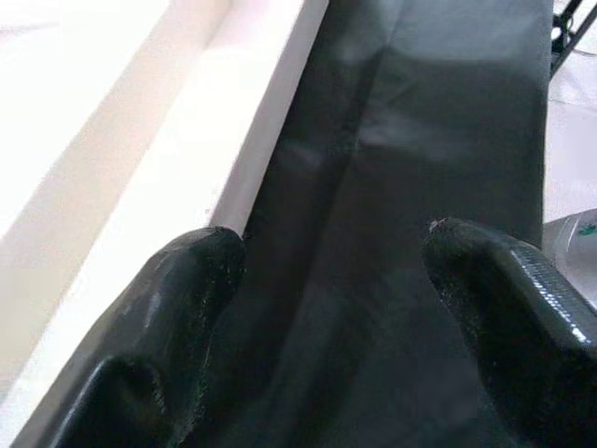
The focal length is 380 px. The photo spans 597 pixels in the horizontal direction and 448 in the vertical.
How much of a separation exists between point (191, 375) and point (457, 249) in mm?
60

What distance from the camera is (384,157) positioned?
8.53 inches

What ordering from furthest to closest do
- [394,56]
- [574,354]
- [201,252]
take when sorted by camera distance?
[394,56]
[201,252]
[574,354]

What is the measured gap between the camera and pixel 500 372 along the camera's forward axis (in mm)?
68

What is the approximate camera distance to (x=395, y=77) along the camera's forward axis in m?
0.250

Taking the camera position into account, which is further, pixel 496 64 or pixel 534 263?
pixel 496 64

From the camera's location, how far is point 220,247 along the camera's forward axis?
86mm

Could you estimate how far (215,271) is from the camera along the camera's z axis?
3.12 inches

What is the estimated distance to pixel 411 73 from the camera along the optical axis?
253 millimetres

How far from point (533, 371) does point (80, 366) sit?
0.071 meters

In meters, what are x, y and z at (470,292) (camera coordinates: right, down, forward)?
(0.035, 0.014, 0.078)

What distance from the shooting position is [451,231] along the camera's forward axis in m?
0.087

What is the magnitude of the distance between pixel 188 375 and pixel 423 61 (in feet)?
0.854

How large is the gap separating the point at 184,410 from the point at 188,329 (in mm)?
14

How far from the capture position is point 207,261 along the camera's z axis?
0.077 metres

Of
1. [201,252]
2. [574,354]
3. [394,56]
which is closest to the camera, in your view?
[574,354]

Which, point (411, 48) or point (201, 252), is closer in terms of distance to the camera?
point (201, 252)

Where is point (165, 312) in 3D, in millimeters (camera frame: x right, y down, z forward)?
(-23, 15, 62)

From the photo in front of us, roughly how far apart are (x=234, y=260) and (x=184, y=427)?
3.9 centimetres

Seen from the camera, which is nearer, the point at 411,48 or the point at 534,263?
the point at 534,263

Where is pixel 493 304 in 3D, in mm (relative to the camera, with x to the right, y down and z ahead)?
(36, 15, 70)

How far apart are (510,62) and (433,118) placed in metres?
0.086

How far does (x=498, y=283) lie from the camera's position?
0.225ft
